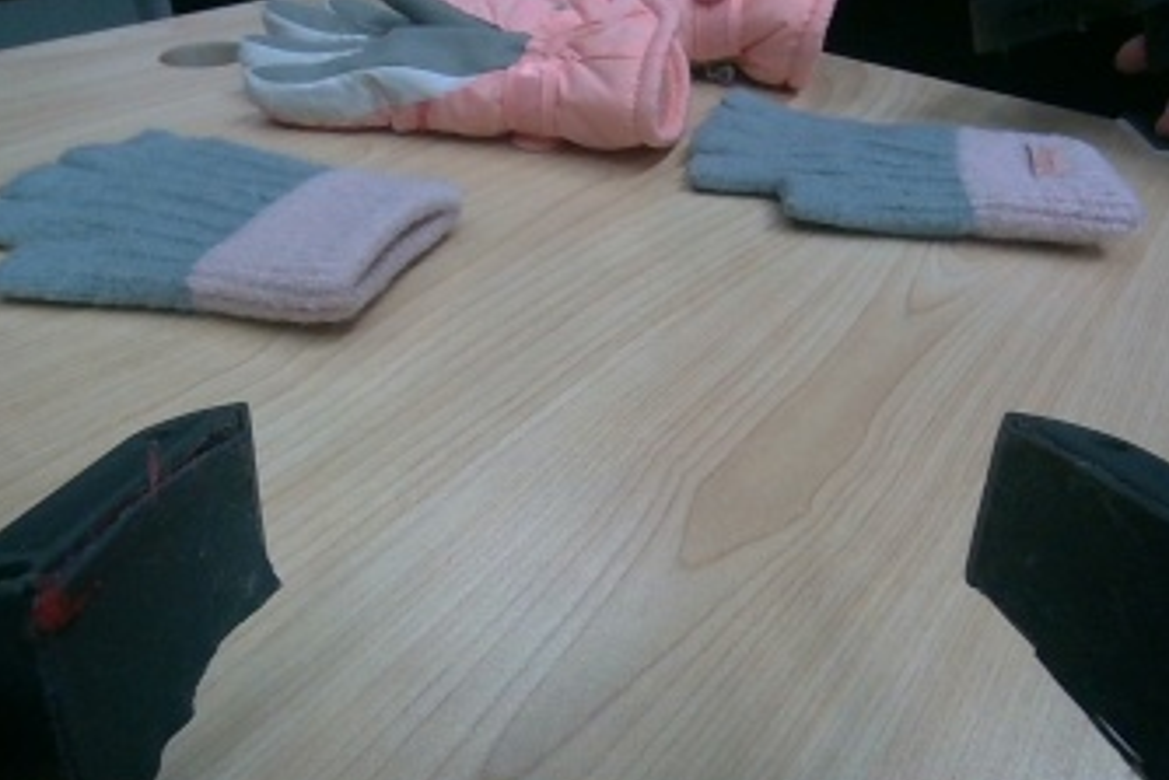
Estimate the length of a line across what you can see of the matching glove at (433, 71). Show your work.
Physical size ≈ 18.9 cm
Endpoints: (246, 71), (687, 71)
Apparent size = 687 - 246 = 441 px
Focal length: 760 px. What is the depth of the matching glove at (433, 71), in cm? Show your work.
Distance from the camera = focal length · physical size / apparent size = 760 · 18.9 / 441 = 32.6 cm
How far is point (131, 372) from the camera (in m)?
0.202
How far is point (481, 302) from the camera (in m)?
0.232
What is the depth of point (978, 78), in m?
0.432
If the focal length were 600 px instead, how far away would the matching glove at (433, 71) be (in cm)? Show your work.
Distance from the camera = focal length · physical size / apparent size = 600 · 18.9 / 441 = 25.7 cm
